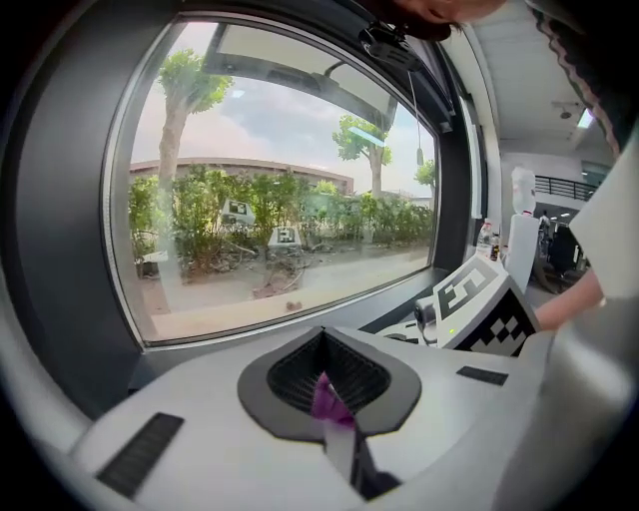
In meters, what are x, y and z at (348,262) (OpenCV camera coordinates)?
(0.059, 0.019, 0.315)

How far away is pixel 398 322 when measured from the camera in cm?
29.9

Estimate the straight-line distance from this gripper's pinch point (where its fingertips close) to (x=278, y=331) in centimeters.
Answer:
13.6

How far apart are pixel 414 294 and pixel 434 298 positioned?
244 millimetres

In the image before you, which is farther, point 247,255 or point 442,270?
point 442,270

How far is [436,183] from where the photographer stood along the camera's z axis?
19.11 inches

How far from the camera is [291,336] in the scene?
0.287 feet

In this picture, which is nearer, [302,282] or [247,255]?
[247,255]

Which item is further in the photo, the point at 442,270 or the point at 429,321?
the point at 442,270

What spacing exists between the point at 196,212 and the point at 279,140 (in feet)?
0.520

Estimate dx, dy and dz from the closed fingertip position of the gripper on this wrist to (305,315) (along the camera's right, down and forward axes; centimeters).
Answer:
(-3.6, 5.4, 13.9)

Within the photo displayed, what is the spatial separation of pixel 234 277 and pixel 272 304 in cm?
7.7

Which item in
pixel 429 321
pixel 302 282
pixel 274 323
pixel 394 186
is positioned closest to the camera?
pixel 429 321

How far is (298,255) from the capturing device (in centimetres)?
25.2

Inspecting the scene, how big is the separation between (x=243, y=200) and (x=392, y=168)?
36.1 cm

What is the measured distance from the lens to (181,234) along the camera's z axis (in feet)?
0.507

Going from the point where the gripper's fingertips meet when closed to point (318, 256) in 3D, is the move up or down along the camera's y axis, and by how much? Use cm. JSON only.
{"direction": "up", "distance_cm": 4.8}

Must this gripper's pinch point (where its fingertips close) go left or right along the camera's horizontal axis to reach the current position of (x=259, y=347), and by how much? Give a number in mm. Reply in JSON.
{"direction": "left", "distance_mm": 42}

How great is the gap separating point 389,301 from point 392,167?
332mm

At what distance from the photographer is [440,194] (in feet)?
1.587

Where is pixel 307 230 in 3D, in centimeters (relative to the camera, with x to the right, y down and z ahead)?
(-2.4, -4.1, 25.2)

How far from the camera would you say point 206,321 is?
7.21 inches

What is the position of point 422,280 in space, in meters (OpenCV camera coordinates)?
(0.309, 0.082, 0.404)

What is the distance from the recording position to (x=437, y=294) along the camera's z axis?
11.8 cm

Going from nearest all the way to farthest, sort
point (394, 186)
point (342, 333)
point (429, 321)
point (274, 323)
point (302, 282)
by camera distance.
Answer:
point (342, 333) → point (429, 321) → point (274, 323) → point (302, 282) → point (394, 186)

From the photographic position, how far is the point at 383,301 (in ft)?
0.973

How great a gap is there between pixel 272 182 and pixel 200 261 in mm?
153
